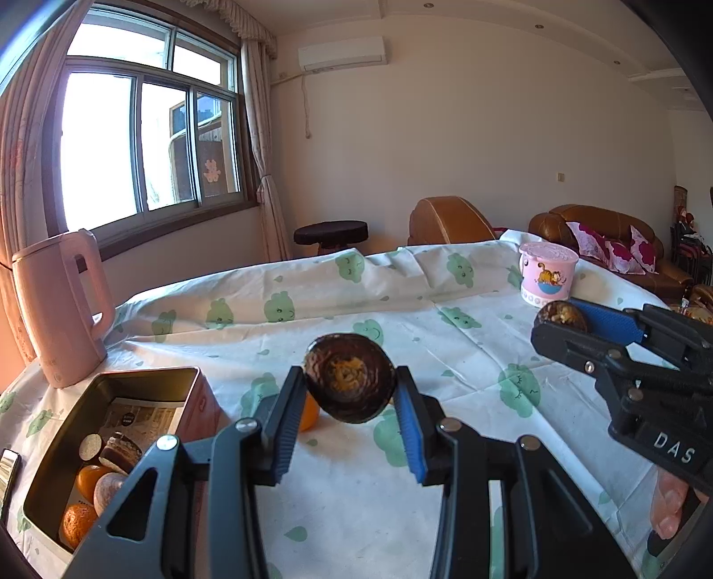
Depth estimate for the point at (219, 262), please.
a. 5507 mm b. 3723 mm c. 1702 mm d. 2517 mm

c

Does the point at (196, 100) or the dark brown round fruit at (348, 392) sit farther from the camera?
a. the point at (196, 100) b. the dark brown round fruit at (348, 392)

a

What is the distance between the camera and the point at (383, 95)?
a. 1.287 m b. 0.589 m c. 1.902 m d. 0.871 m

c

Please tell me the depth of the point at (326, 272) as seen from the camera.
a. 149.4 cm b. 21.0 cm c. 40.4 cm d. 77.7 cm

c

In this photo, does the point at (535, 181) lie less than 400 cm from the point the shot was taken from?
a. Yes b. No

a

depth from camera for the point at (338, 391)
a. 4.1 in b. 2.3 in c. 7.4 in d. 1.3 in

a

